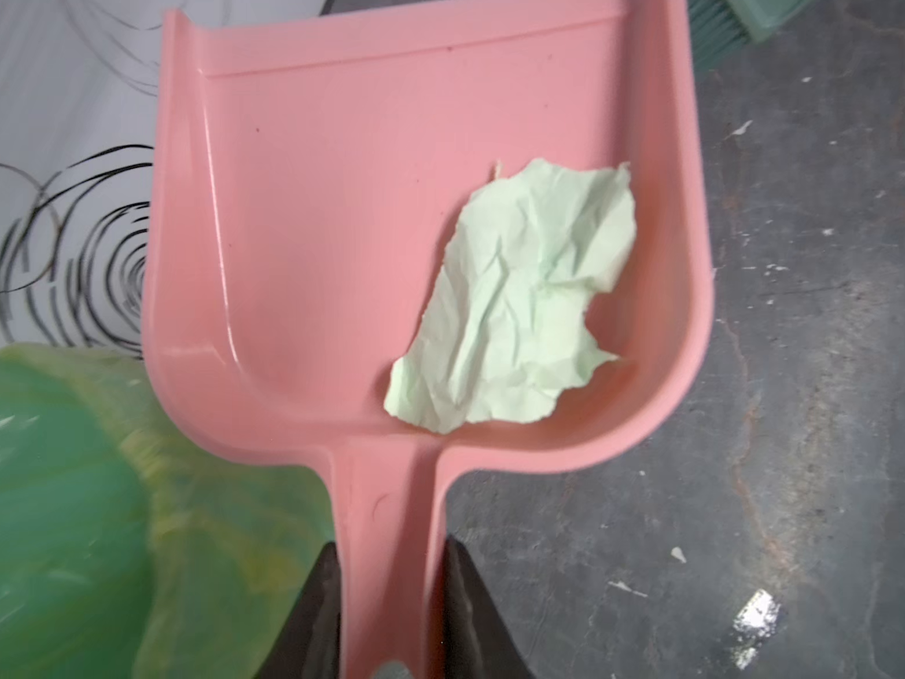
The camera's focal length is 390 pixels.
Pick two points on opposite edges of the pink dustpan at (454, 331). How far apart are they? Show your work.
Actual size ≈ 13.7 cm
Endpoints: (146, 356), (710, 312)
Apparent size = √((710 - 146)² + (356 - 312)²) = 566 px
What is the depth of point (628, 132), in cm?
10.4
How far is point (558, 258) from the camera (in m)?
0.108
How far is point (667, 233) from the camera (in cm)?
9.2
